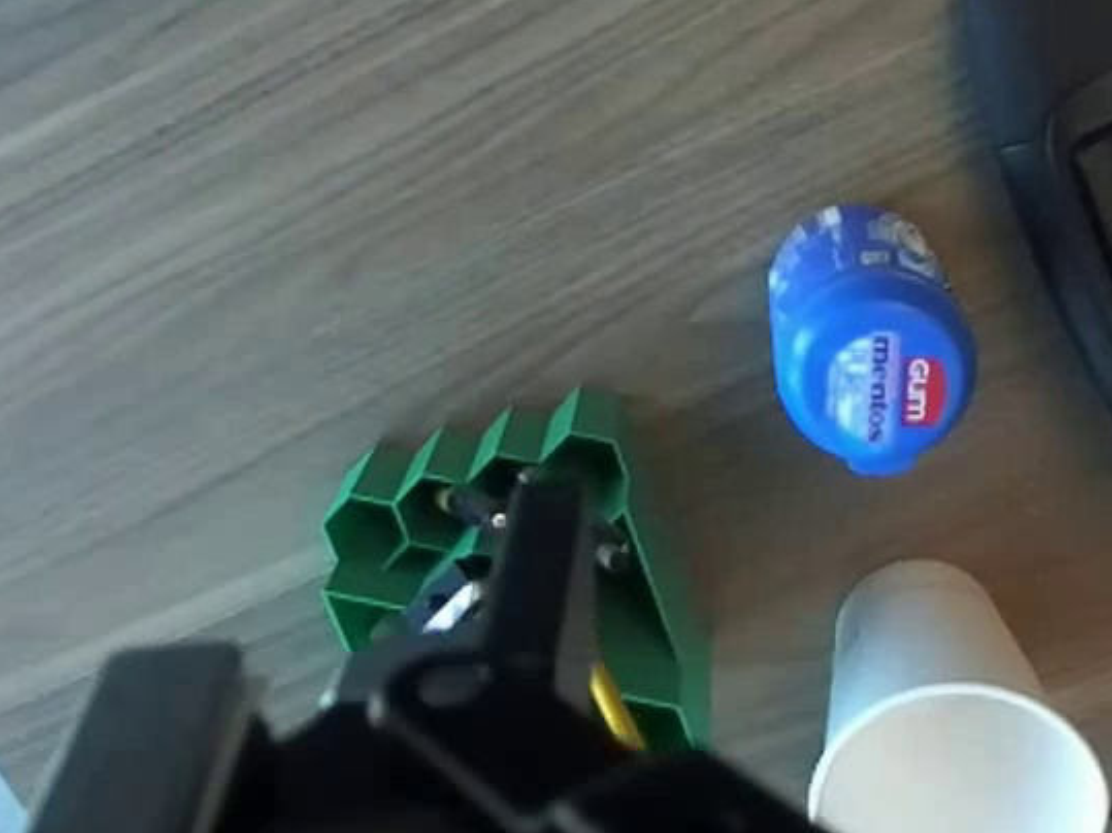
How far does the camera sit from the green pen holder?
roughly 519 mm
